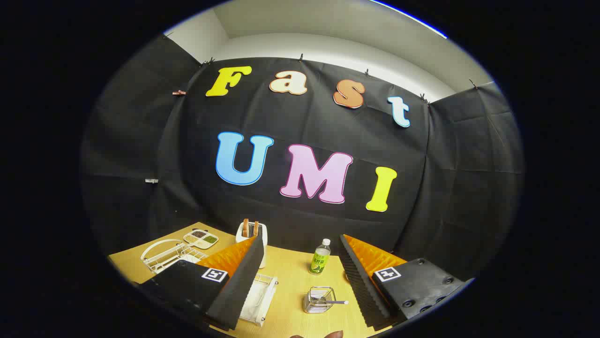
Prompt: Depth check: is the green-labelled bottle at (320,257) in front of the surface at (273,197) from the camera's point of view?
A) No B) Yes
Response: B

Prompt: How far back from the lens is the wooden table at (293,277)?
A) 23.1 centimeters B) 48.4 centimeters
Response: B

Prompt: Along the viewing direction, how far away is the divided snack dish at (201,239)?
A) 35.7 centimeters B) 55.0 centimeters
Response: B

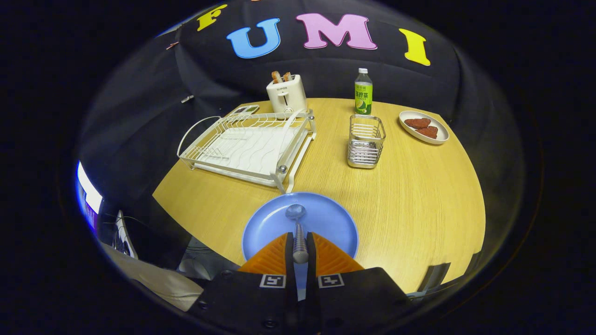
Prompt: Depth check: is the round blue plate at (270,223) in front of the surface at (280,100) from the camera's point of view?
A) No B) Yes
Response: B

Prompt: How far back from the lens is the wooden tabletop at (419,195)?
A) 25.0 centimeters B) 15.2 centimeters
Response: A

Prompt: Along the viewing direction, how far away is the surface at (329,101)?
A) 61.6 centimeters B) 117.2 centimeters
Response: A

